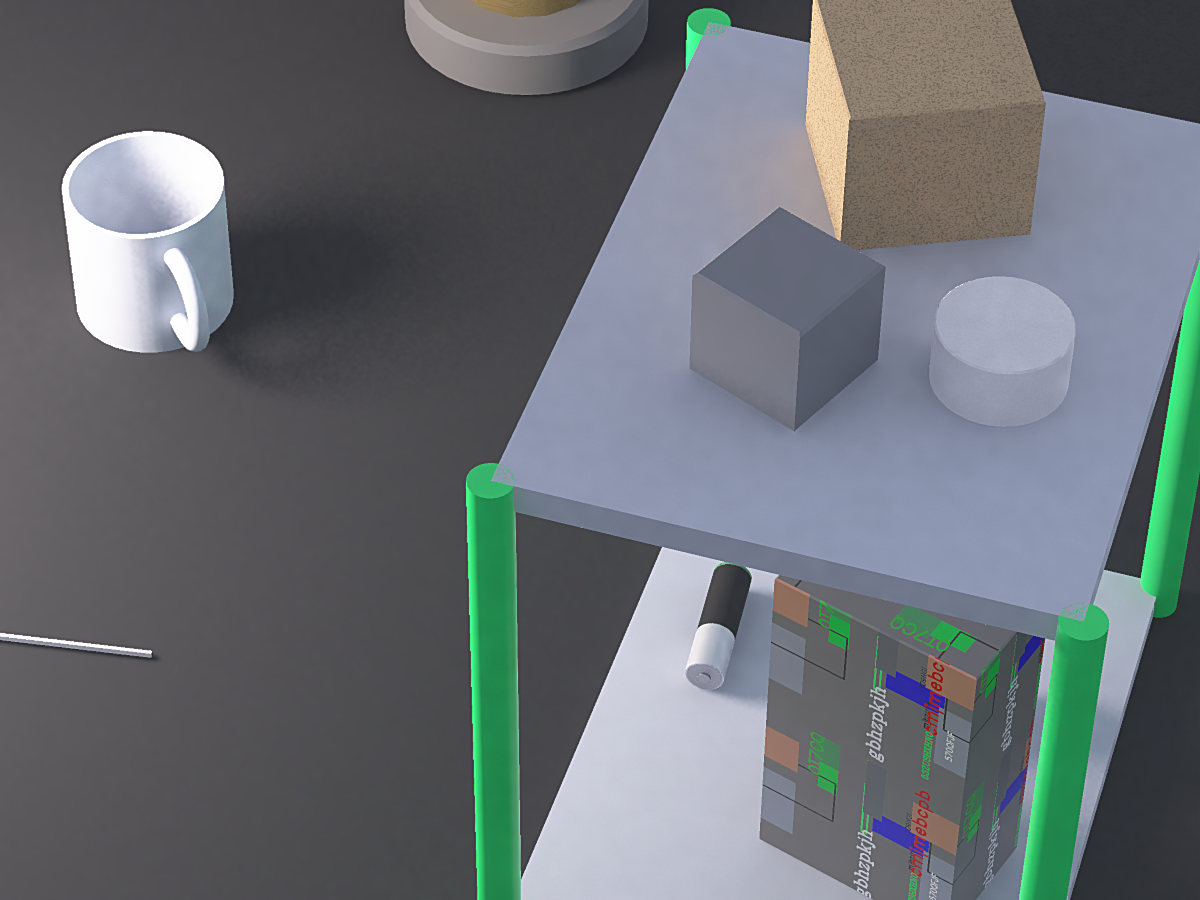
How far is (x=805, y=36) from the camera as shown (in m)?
2.07

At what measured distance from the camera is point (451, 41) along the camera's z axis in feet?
6.63

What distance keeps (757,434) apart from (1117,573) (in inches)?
15.11

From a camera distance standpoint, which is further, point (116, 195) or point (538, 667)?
point (116, 195)

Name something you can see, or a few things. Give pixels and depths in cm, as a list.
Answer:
- cylinder (1002, 351): 143.3 cm
- battery (718, 626): 172.4 cm

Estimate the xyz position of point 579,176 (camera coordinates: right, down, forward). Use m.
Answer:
(-0.011, -0.145, 1.990)

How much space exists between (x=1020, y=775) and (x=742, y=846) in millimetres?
131

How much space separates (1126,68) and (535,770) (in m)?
1.51

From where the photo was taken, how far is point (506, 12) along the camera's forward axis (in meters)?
2.03

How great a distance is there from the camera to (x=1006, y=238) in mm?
1522

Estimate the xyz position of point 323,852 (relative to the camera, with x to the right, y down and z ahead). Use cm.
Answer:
(-12.3, 17.9, 167.2)

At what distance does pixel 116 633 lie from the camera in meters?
1.76

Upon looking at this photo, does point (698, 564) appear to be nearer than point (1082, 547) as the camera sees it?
No

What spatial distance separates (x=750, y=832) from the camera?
1.66 meters

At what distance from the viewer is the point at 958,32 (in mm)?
1502

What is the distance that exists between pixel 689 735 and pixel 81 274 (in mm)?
410

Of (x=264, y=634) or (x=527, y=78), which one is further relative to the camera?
(x=527, y=78)

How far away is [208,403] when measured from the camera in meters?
1.87
